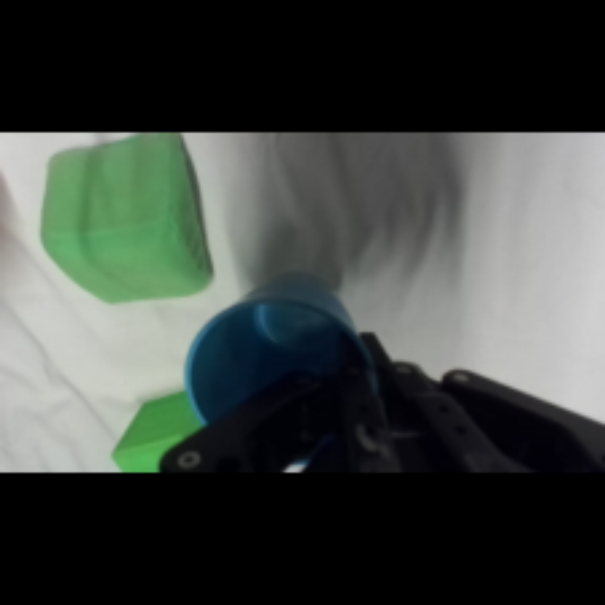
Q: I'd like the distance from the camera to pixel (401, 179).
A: 0.202 m
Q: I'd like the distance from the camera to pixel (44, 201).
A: 0.177 m
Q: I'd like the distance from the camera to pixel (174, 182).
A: 0.179 m
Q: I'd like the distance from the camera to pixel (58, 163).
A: 0.186 m
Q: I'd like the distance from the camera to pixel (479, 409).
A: 0.107 m
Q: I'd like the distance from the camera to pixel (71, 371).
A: 0.263 m
